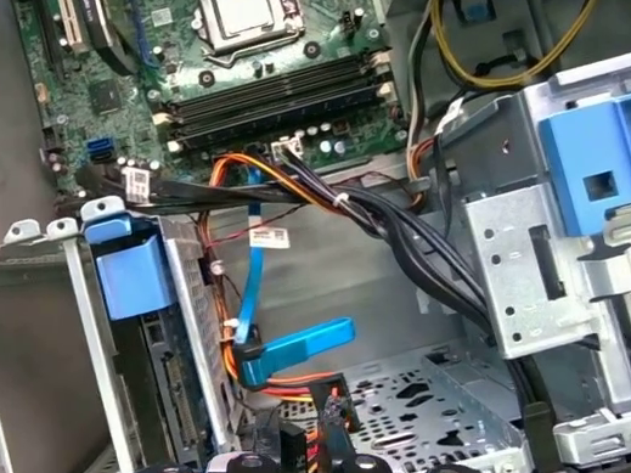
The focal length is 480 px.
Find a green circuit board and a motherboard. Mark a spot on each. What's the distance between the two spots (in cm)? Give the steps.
Green circuit board: pixel (89, 101), depth ≈ 33.3 cm
Motherboard: pixel (175, 56), depth ≈ 33.2 cm
Offset in the image plane ≈ 6.8 cm
Depth offset = 33.3 - 33.2 = 0.1 cm
Distance = √(offset in the image plane² + depth offset²) = √(6.8² + 0.1²) = 6.8 cm
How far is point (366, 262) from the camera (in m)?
0.344
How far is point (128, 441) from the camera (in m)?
0.193
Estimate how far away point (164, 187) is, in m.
0.262
